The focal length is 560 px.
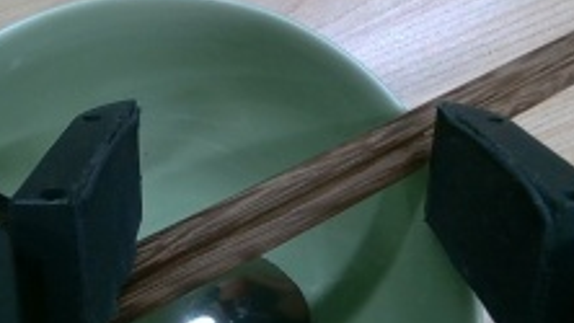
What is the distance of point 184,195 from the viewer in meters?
0.162

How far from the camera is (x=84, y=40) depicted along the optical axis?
11.8 centimetres

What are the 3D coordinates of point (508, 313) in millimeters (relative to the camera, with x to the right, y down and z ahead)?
(29, 20, 81)

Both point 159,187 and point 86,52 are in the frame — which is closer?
point 86,52

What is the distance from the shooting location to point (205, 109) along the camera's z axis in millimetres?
143

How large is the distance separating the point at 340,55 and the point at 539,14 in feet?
0.428

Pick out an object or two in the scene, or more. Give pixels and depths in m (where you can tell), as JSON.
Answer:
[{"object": "chopsticks", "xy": [355, 171]}, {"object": "bowl", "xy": [226, 76], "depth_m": 0.133}]

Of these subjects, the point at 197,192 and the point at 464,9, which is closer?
the point at 197,192

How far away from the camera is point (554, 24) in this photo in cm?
21.4

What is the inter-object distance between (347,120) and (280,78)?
0.059 feet

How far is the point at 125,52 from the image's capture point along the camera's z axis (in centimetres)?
12.5

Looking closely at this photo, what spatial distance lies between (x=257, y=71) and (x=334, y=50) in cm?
2.1

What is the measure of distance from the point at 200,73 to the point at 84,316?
0.245 feet

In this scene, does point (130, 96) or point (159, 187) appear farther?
point (159, 187)

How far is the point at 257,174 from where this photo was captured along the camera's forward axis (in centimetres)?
15.5

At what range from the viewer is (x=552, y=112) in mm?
203

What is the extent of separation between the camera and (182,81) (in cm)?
13.5

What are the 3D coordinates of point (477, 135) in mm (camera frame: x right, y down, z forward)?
(28, -4, 87)
